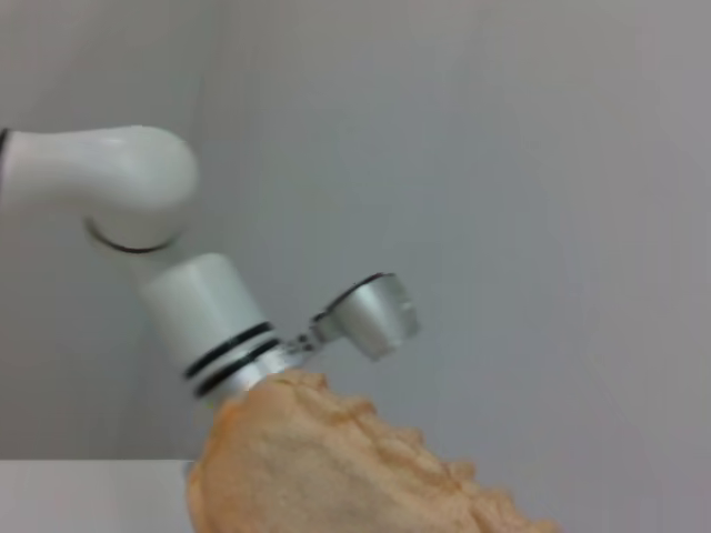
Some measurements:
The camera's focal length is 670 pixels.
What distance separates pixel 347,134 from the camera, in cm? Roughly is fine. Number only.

86

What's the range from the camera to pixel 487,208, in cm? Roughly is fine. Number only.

68

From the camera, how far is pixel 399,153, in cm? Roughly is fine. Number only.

78

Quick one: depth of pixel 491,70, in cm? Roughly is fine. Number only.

69

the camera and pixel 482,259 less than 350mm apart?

Nope.

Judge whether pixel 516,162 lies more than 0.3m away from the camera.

Yep.

